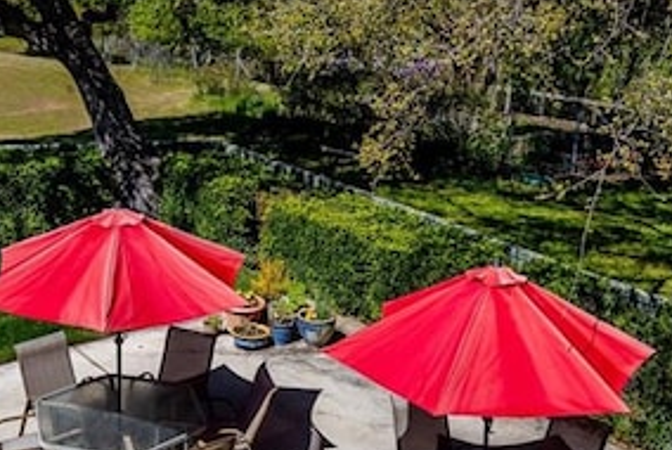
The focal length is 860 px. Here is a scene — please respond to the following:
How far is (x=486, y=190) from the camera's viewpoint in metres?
20.3

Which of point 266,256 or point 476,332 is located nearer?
point 476,332

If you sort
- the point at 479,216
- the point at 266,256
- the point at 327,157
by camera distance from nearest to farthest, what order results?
the point at 266,256, the point at 479,216, the point at 327,157

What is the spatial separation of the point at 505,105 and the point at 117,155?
906 cm

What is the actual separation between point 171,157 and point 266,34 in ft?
15.6

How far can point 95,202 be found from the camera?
1726 centimetres

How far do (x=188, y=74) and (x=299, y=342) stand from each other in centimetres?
3316

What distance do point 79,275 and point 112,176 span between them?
35.6ft

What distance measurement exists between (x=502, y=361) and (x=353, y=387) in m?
4.93

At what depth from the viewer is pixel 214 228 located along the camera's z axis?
590 inches

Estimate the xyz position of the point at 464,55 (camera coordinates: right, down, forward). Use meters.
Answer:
(1.50, -1.98, 10.14)

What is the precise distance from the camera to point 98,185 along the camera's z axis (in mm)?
17258

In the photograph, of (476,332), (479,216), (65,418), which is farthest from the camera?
(479,216)

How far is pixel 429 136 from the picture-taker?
2161cm

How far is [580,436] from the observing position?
754cm

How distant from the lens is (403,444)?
297 inches

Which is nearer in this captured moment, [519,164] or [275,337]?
[275,337]

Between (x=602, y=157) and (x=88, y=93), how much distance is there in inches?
442

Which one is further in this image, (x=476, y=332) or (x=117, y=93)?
(x=117, y=93)

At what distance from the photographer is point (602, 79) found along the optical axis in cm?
1348

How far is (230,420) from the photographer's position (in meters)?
9.13

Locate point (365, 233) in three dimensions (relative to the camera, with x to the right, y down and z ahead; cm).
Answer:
(40, 11, 1190)

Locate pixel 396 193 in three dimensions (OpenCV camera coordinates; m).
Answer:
(1.31, -0.71, 19.10)
